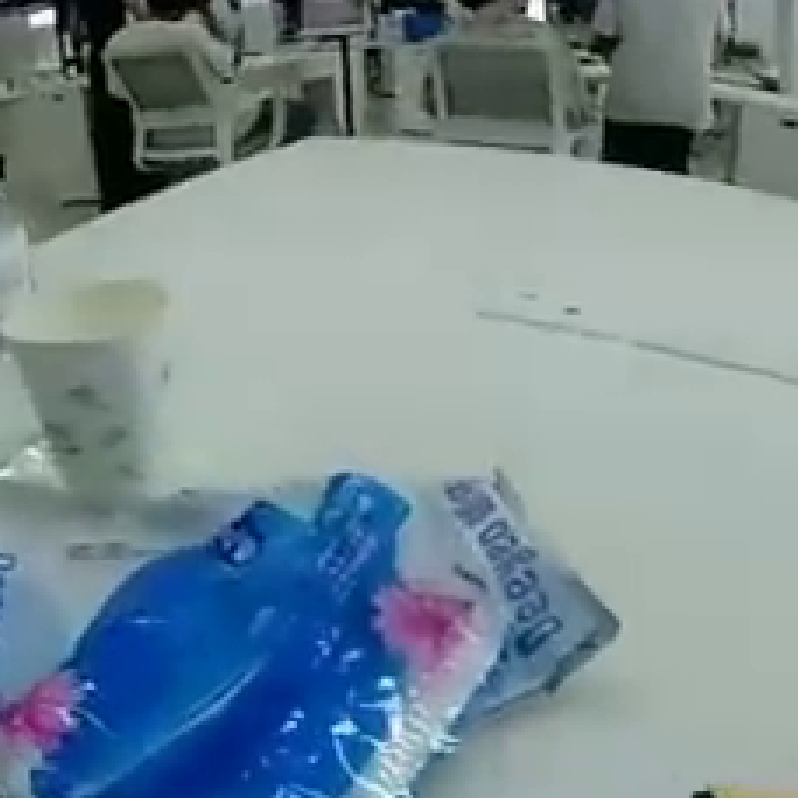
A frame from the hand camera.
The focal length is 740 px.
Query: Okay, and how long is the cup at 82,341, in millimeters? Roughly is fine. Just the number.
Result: 87
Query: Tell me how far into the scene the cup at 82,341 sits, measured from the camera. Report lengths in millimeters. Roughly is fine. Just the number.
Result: 260
